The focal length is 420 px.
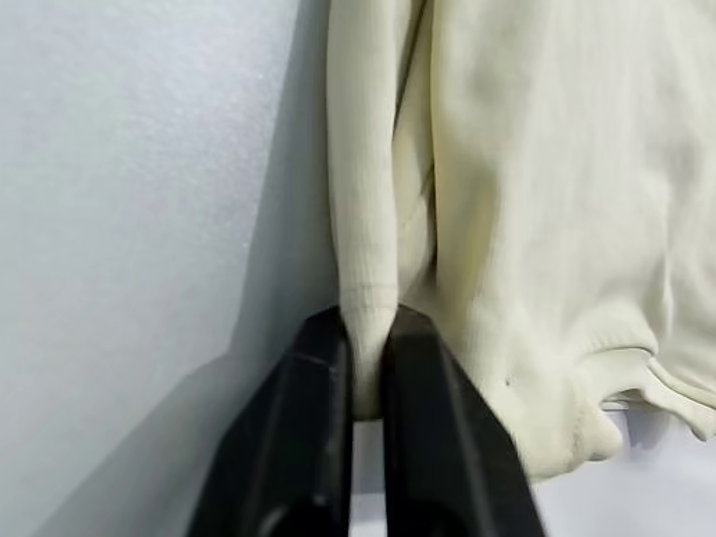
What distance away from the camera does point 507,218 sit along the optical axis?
0.089m

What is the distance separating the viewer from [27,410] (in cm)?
6.6

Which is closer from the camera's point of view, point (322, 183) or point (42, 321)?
point (42, 321)

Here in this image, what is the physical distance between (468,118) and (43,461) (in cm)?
9.7

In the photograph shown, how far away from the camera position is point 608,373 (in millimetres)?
144

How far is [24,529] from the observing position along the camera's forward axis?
0.067 meters

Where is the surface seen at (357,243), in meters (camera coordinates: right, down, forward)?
(0.000, -0.005, 0.078)

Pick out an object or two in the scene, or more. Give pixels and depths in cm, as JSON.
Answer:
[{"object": "T-shirt", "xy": [582, 168], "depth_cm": 12.1}]

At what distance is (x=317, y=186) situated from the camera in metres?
0.086

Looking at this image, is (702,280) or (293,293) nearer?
(293,293)

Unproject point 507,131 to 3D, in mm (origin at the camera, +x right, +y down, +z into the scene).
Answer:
(31, -28, 87)

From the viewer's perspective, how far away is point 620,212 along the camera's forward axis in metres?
0.139

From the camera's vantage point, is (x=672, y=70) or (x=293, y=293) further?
(x=672, y=70)

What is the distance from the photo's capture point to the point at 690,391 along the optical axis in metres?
0.206

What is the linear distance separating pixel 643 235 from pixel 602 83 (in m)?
0.056

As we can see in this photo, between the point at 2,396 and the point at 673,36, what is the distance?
223 mm

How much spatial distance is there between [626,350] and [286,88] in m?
0.148

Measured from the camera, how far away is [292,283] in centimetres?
8.6
